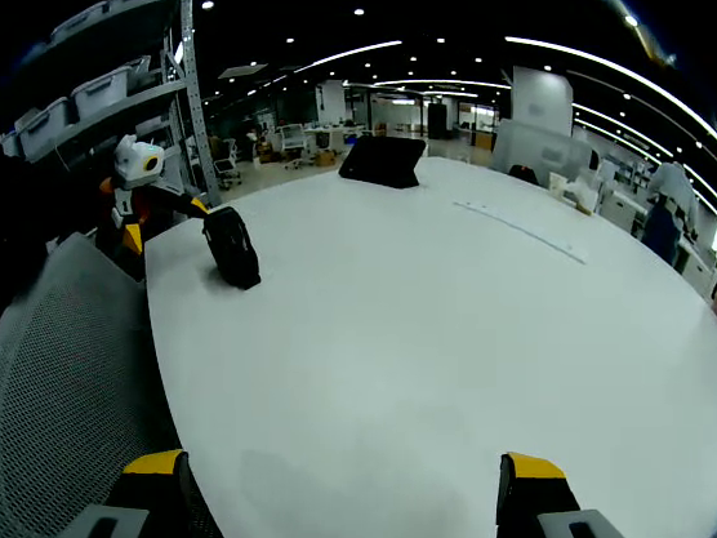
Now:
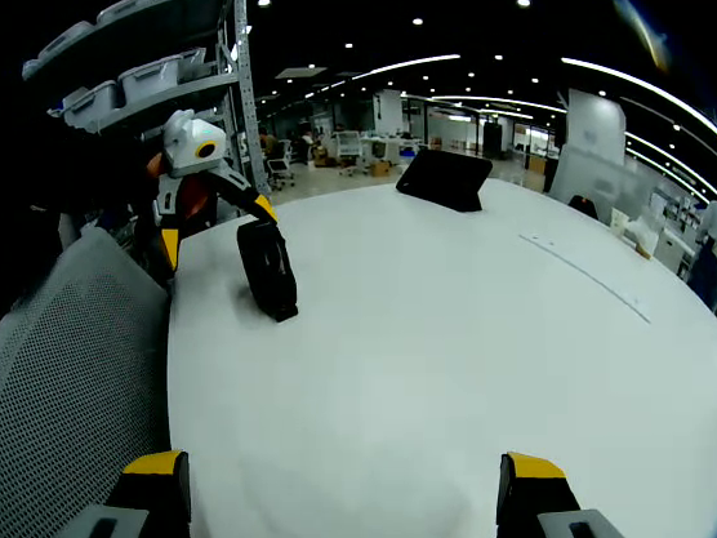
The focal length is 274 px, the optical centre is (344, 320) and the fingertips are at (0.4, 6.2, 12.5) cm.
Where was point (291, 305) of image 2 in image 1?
[255, 275]
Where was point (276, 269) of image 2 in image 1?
[240, 246]
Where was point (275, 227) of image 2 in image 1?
[236, 213]
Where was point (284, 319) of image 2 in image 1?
[250, 287]
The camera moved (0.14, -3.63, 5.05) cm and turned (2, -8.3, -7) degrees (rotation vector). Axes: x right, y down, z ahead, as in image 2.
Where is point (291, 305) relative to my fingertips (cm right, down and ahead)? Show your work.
Match in image 1: (255, 275)
Lens distortion: too large to triangulate
Depth ≈ 27.7 cm
Right of the camera = (x - centre x) · depth / focal length = (291 - 344) · 27.7 / 274 = -5.4 cm
Down from the camera = (y - centre y) · depth / focal length = (305 - 320) · 27.7 / 274 = -1.5 cm
Offset = (right, down, depth) - fingertips = (-5.4, -1.5, 27.7) - (0.4, 6.2, 12.5) = (-5.8, -7.7, 15.2) cm
Would the fingertips close on that exact spot? no
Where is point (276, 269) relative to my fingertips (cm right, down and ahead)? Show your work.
Match in image 1: (240, 246)
Lens distortion: too large to triangulate
Depth ≈ 26.2 cm
Right of the camera ≈ -6.7 cm
Down from the camera ≈ -5.2 cm
Offset = (right, down, depth) - fingertips = (-6.7, -5.2, 26.2) - (0.4, 6.2, 12.5) = (-7.1, -11.4, 13.7) cm
Would the fingertips close on that exact spot? no
